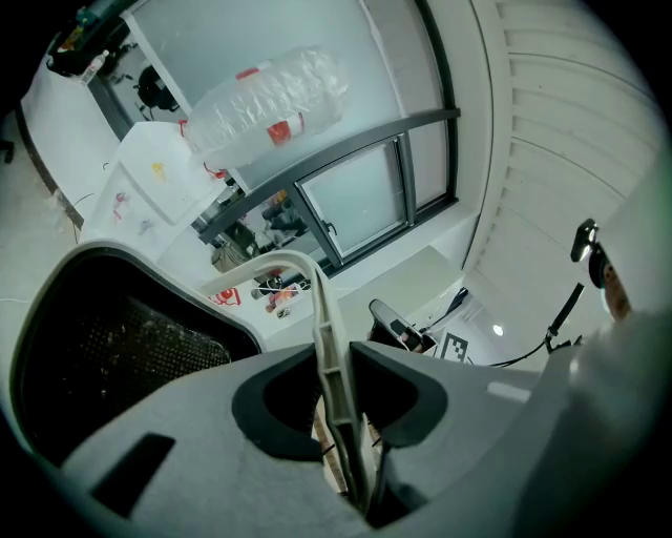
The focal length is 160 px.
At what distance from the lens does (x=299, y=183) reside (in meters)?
0.901

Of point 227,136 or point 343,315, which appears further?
point 343,315

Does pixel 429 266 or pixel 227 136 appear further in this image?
pixel 429 266

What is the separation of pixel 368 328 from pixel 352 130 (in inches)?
53.24

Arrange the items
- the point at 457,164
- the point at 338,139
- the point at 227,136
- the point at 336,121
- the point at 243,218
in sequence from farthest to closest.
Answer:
the point at 457,164 > the point at 243,218 > the point at 338,139 > the point at 336,121 > the point at 227,136

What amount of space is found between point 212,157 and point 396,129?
1.093 meters

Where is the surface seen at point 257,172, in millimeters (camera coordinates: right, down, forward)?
(-483, -558, 818)

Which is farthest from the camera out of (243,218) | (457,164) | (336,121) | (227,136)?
(457,164)

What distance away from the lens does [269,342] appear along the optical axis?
4.176ft

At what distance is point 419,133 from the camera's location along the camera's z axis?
950 mm

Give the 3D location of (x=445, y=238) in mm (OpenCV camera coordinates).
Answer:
(1070, -266, 1377)

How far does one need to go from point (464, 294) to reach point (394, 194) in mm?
2224

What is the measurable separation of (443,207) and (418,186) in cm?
45.6

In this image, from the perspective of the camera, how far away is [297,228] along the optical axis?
1.294 metres

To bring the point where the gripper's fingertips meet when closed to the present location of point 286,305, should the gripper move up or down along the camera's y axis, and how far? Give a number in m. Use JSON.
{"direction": "down", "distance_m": 0.290}

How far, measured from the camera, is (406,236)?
1.536 m

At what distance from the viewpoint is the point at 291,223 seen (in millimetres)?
1241

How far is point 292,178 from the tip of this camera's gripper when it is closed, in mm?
973

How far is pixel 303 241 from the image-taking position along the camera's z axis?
1.401 metres

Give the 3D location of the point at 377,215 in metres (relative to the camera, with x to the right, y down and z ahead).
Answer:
(0.354, -0.436, 1.349)

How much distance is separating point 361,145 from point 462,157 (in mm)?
1150

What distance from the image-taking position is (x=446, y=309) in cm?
138.1

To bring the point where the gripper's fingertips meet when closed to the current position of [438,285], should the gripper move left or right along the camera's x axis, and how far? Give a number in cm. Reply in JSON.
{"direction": "right", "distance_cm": 78.7}

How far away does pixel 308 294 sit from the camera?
1.412 metres

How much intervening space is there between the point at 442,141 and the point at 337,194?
1.114 m

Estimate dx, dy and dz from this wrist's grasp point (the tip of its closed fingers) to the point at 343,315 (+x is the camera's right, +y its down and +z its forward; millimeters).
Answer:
(42, 355, 1118)

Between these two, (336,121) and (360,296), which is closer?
(336,121)
